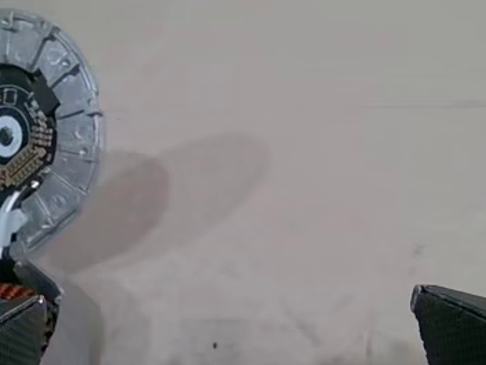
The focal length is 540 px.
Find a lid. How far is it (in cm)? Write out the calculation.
Location: (8, 128)
Opposite edges: (3, 241), (10, 10)
Size in the image = sqrt((10 - 3)^2 + (241 - 10)^2) = 231 px
Physical size ≈ 8.8 cm
Distance = focal length * physical size / size in the image = 540 * 8.8 / 231 = 20.6 cm
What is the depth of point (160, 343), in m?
0.199
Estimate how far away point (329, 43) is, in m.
0.340
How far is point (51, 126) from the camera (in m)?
0.208
